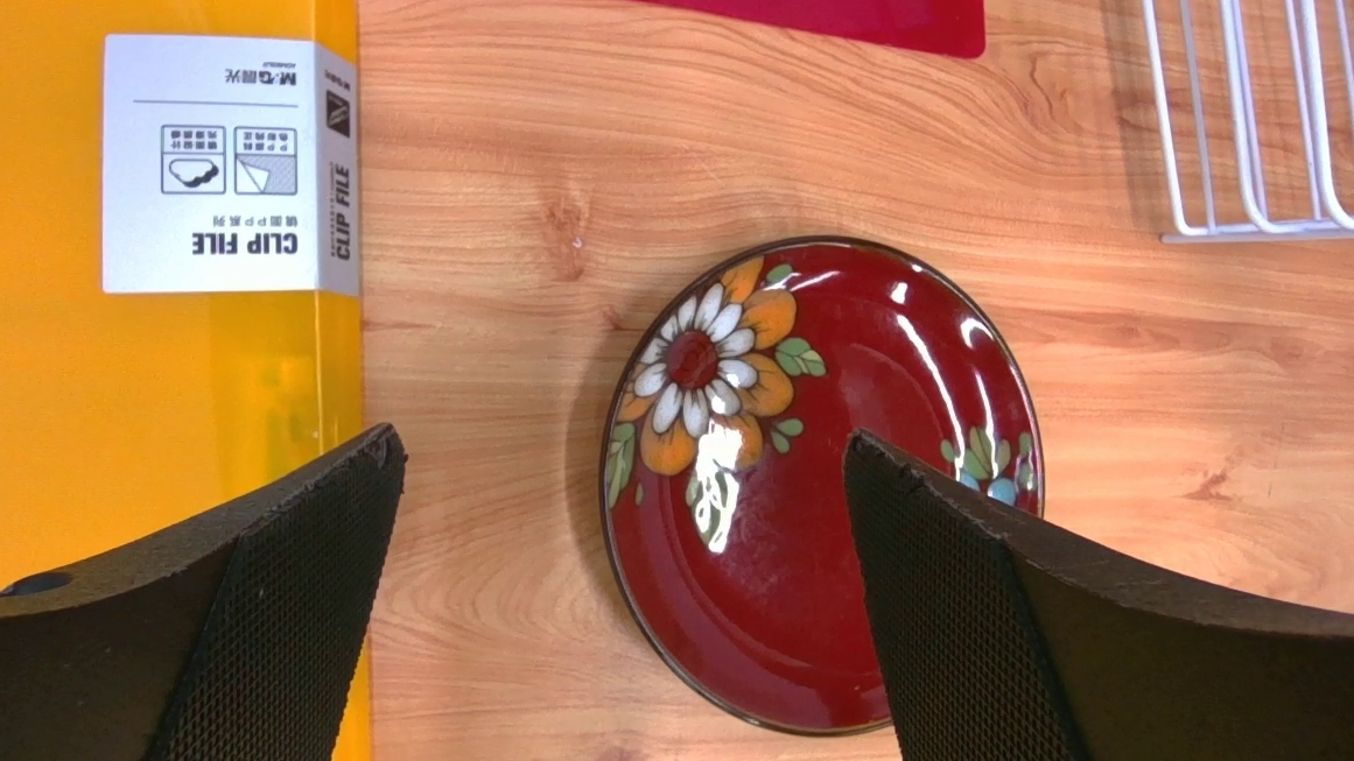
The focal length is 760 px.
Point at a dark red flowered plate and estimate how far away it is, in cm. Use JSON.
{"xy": [819, 343], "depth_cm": 25.8}
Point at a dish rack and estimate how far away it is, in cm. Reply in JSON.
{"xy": [1223, 220], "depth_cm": 32.1}
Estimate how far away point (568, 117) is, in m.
0.25
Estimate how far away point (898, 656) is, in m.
0.12
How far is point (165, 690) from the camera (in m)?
0.07
